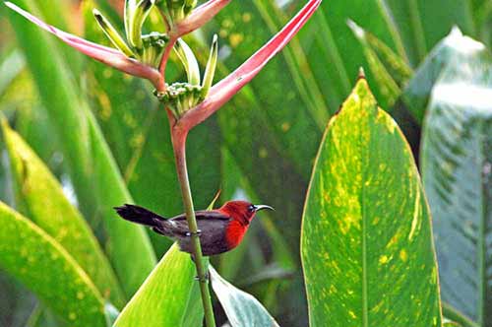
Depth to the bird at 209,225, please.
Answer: 0.982 m
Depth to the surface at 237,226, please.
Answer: 0.980 m
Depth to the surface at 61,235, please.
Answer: 1.456 m
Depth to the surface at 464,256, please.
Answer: 1.333 m
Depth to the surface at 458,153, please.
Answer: 1.343 m
